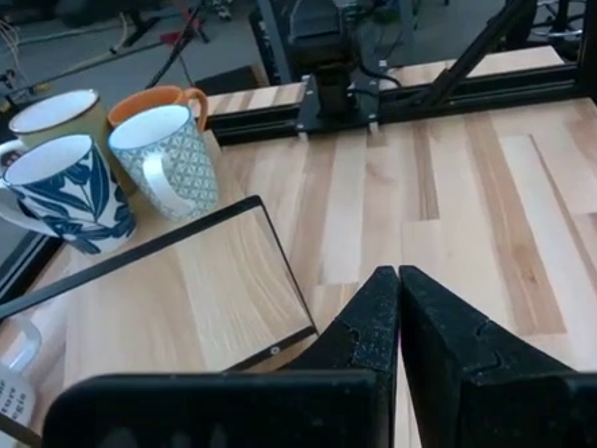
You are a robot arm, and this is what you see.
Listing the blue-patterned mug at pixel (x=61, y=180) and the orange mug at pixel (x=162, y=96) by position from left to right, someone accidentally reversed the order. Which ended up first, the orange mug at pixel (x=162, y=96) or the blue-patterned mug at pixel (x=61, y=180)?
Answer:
The orange mug.
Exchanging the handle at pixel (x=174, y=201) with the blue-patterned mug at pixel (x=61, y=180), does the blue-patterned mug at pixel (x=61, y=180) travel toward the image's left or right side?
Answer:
Right.
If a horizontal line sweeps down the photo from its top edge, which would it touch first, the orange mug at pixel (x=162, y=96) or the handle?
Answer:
The orange mug.
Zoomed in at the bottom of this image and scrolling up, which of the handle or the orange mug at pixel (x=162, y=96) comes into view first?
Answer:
The handle.
